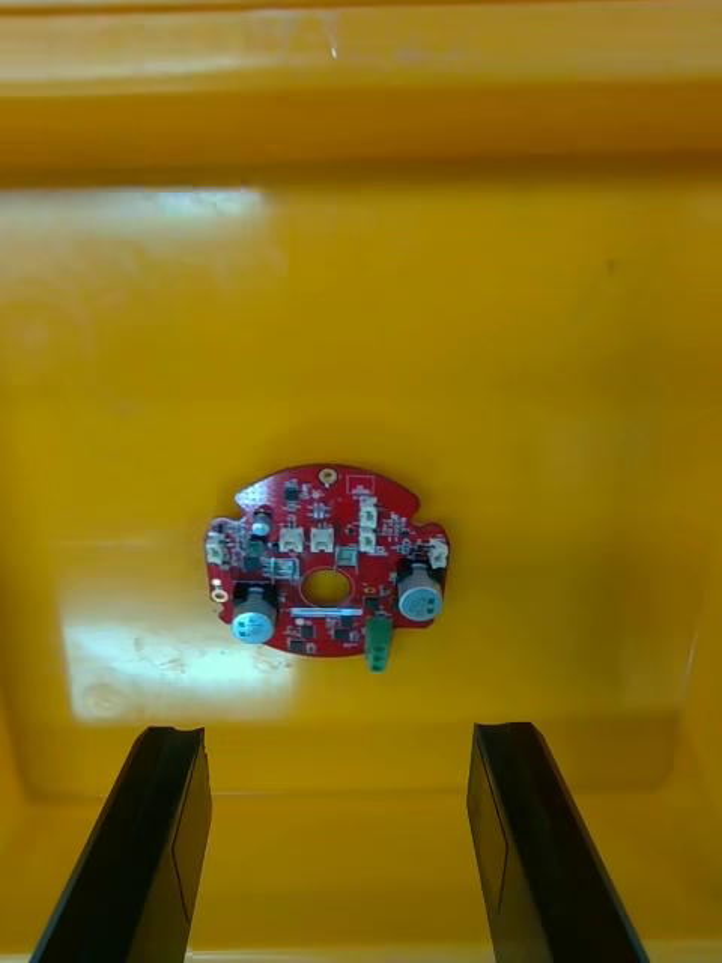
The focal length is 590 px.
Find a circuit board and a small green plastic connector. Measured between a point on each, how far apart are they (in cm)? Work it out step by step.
Circuit board: at (372, 533), depth ≈ 21.2 cm
Small green plastic connector: at (379, 634), depth ≈ 23.3 cm
Offset in the image plane ≈ 4.2 cm
Depth offset = 23.3 - 21.2 = 2.1 cm
Total distance = √(offset in the image plane² + depth offset²) = √(4.2² + 2.1²) = 4.7 cm
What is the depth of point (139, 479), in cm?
22.3
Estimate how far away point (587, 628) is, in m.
0.24
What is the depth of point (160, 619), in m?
0.24
